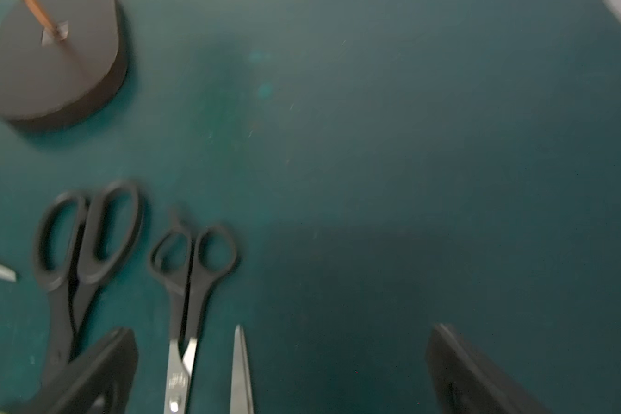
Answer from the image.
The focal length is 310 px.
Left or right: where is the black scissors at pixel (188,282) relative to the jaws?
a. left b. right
a. left
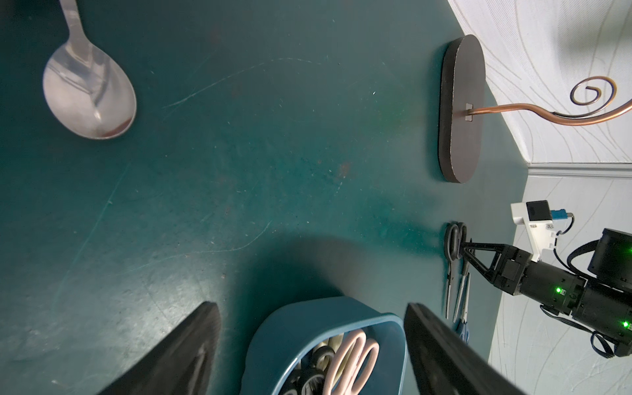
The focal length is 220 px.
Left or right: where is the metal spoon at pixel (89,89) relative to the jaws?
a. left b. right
a. left
